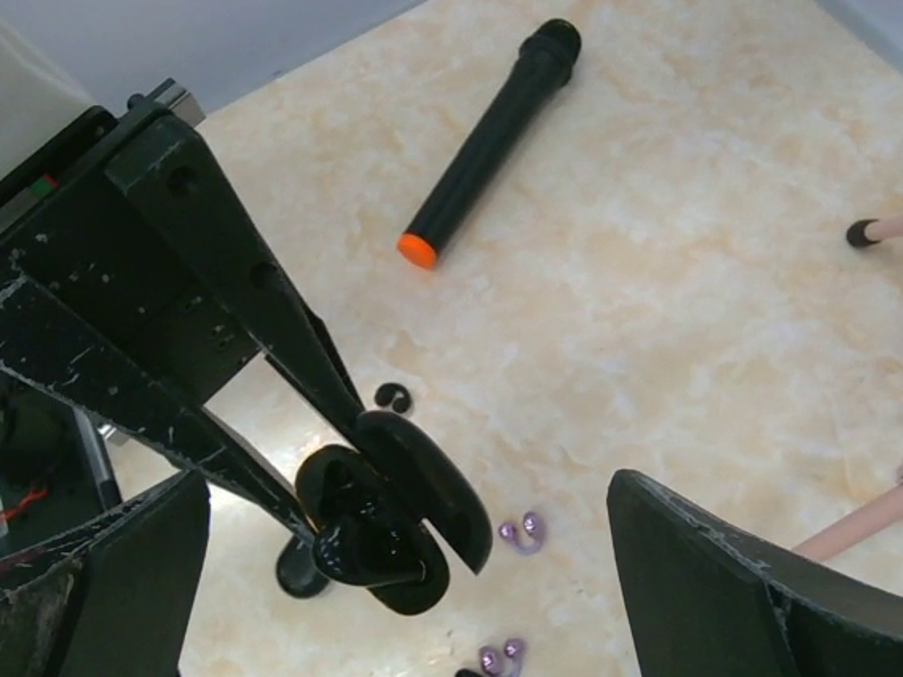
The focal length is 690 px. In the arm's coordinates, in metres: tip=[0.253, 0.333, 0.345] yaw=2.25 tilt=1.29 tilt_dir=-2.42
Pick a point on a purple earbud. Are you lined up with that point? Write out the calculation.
Purple earbud: pixel (533, 522)
Going straight down, the gripper lands at: (433, 525)
Gap right in the image ≈ 0.033 m
Gap up in the image ≈ 0.063 m
Image right, in the arm's axes = (cos(yaw), sin(yaw)) = (cos(2.25), sin(2.25)) = (-0.628, 0.778)
Image up, in the arm's axes = (-sin(yaw), cos(yaw)) = (-0.778, -0.628)
Move = gap right × image right + gap up × image up = 0.033 × (-0.628, 0.778) + 0.063 × (-0.778, -0.628) = (-0.070, -0.014) m
Target = tip + move = (0.253, 0.333) + (-0.070, -0.014) = (0.183, 0.319) m
Length of the move = √((-0.070)² + (-0.014)²) = 0.071 m
Lined up (within 0.02 m)? 0.071 ≥ 0.02, so no
